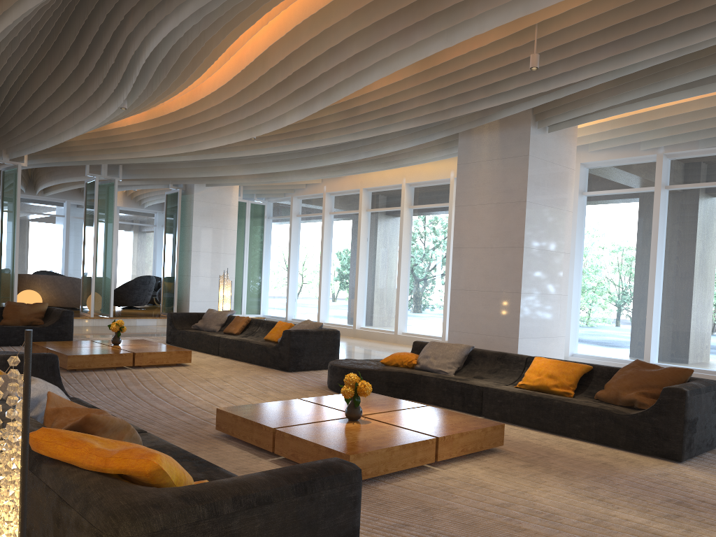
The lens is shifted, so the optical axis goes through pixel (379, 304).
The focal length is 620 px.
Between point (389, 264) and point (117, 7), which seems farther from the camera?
point (389, 264)

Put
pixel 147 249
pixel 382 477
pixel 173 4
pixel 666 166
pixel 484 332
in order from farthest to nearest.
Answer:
pixel 147 249, pixel 666 166, pixel 484 332, pixel 173 4, pixel 382 477

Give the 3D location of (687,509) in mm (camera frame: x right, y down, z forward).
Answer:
(1839, 1224, 3700)

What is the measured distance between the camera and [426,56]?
6.04 m

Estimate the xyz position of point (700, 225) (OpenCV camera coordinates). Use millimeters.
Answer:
(4834, -1185, 9325)

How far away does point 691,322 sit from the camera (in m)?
9.41

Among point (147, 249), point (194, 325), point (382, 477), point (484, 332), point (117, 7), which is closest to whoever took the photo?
point (382, 477)

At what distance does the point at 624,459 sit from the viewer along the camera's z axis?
4.78 m

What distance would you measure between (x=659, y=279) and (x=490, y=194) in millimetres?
3124

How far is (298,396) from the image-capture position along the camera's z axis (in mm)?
6680

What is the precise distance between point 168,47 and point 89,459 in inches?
219

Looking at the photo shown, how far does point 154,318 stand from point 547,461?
41.0ft

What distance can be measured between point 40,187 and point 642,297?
16455 mm

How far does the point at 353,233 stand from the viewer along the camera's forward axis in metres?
15.0

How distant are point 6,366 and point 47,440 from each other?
2.93 meters

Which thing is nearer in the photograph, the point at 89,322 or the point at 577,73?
the point at 577,73

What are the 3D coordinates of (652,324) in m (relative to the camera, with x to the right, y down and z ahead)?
(4.22, 0.32, 9.61)

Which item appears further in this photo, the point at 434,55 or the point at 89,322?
the point at 89,322

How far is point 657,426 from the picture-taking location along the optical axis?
15.8ft

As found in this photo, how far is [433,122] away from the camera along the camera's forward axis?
331 inches

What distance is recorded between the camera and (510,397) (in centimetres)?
581

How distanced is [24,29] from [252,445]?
17.7ft

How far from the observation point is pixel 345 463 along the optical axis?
2.32m
